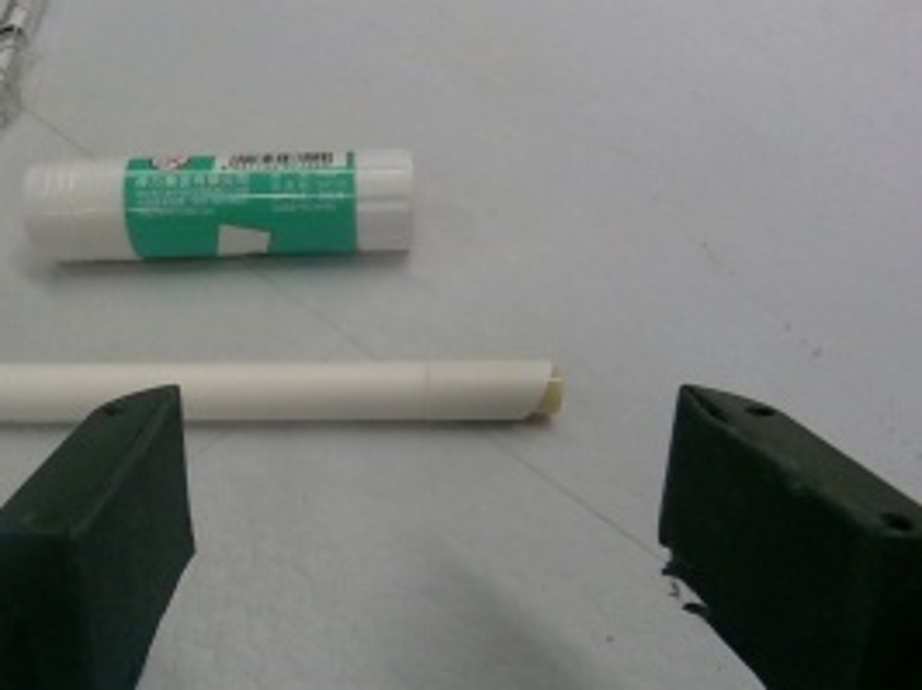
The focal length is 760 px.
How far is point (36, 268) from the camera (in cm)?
20.4
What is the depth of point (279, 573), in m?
0.146
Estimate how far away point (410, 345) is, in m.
0.181
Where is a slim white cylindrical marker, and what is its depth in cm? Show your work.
Pixel: (445, 390)
Endpoints: (220, 365), (220, 421)
Apparent size = 421 - 365 = 56 px
True size ~ 1.2 cm
Depth = focal length * true size / apparent size = 760 * 1.2 / 56 = 16.3 cm
